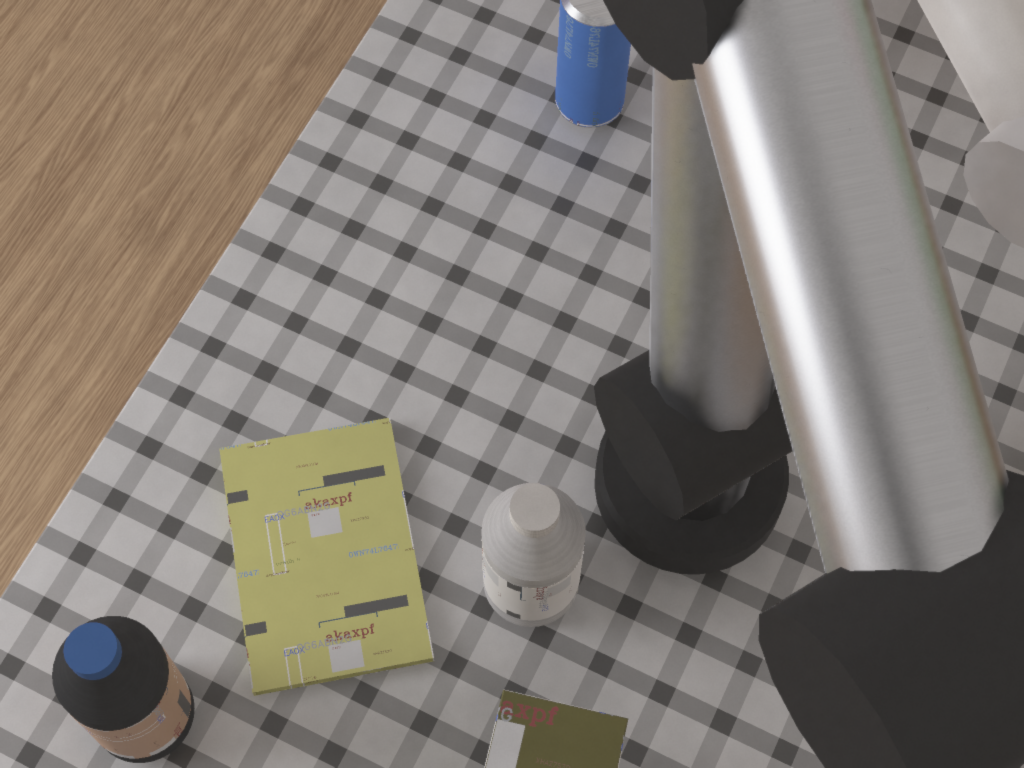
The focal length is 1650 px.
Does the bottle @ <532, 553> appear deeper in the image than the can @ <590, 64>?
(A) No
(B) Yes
A
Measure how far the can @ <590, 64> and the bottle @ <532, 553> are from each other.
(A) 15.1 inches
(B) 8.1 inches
A
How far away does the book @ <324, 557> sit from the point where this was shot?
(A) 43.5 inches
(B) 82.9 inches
A
